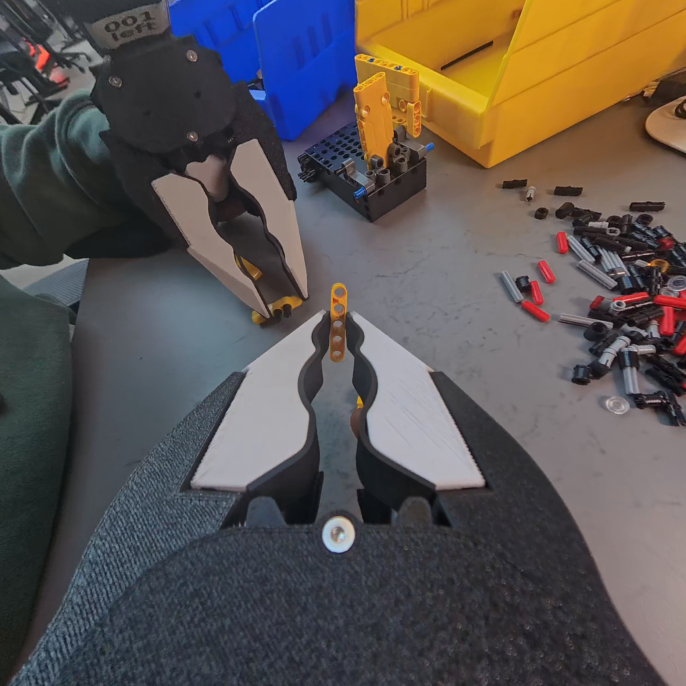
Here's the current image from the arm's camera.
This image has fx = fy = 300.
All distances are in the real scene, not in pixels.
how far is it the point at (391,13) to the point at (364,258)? 10.5 inches.
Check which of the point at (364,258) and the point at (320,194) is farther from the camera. The point at (320,194).
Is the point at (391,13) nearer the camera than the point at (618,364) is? No.
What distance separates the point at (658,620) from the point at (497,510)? 4.7 inches.
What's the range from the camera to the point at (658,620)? 4.3 inches.
